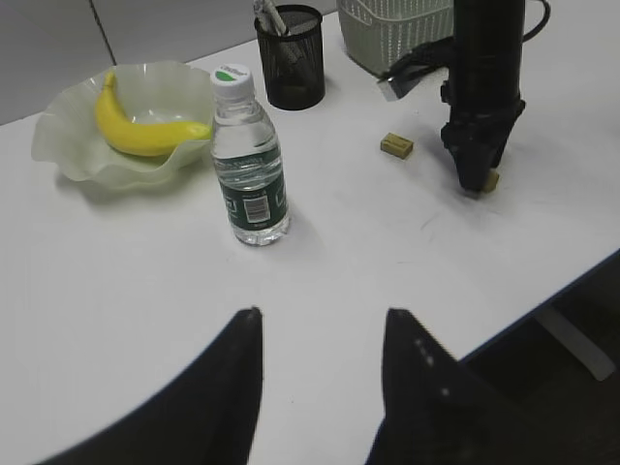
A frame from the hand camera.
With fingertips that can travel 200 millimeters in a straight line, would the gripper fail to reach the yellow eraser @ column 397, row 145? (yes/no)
Yes.
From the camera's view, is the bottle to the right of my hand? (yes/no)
No.
